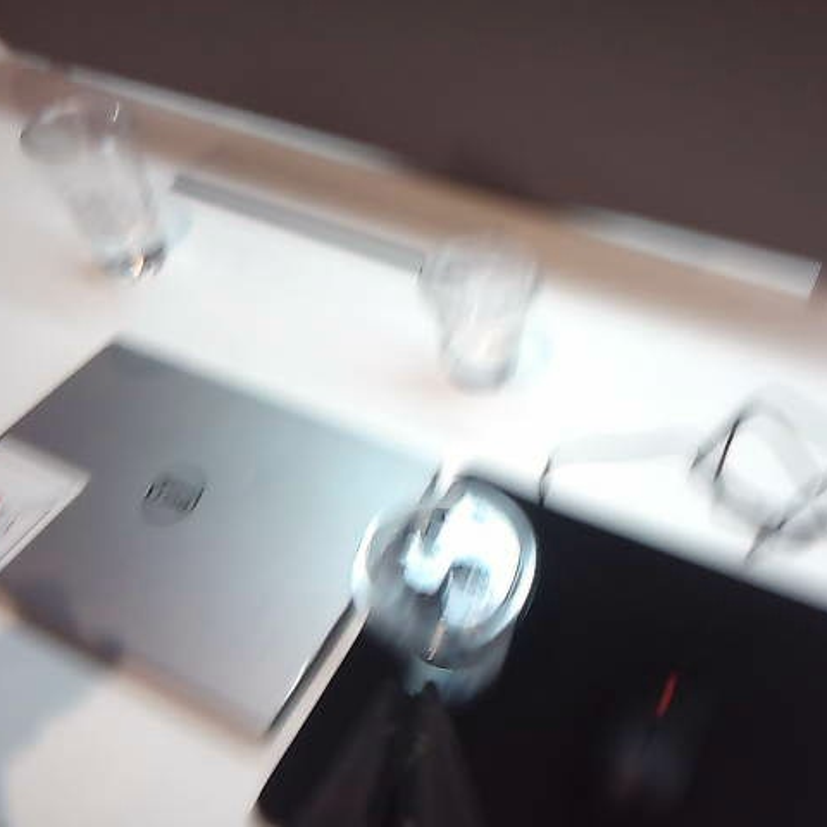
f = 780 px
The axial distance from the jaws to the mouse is 22.5 cm.
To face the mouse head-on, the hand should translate 10.0 cm right and 30.7 cm down.
